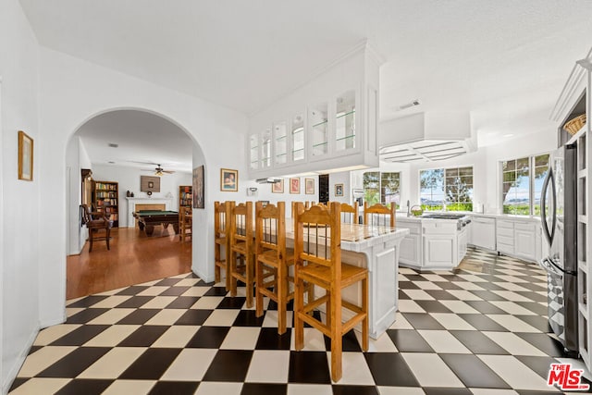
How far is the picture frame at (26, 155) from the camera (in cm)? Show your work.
Endpoints: (25, 132), (25, 180)
Actual size ≈ 35.7 cm
Size in pixels = 180 - 132 = 48 px
Focal length ≈ 220 px
Distance from the camera = focal length * actual size / size in pixels = 220 * 35.7 / 48 = 163.6 cm
